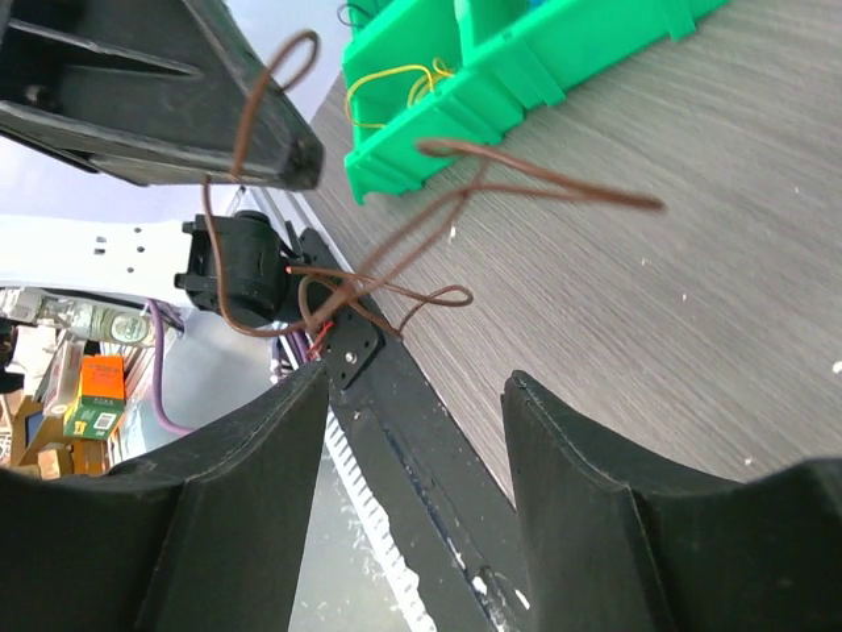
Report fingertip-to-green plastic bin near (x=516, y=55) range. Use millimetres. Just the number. 274
